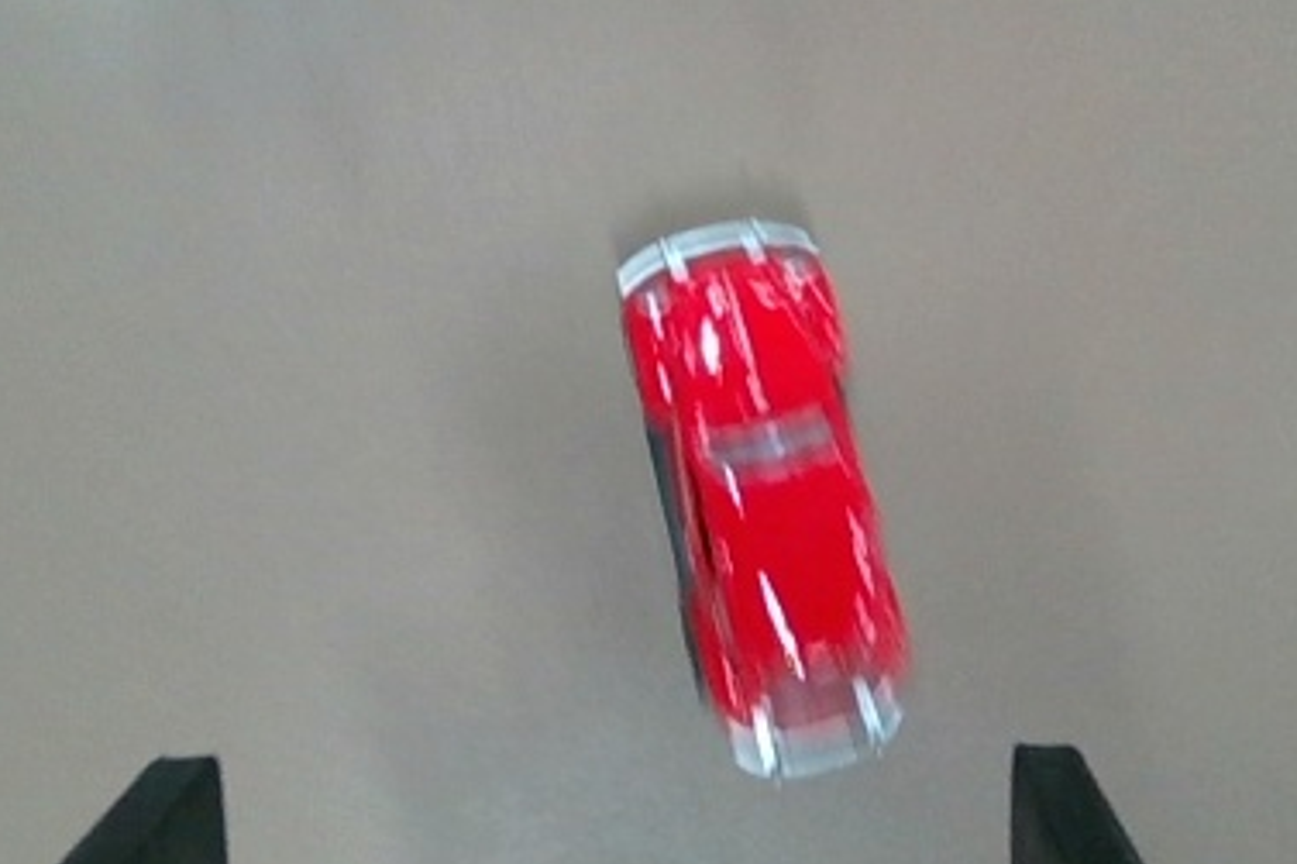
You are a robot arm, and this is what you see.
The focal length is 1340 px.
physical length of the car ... 12.5 cm
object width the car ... 4.2 cm
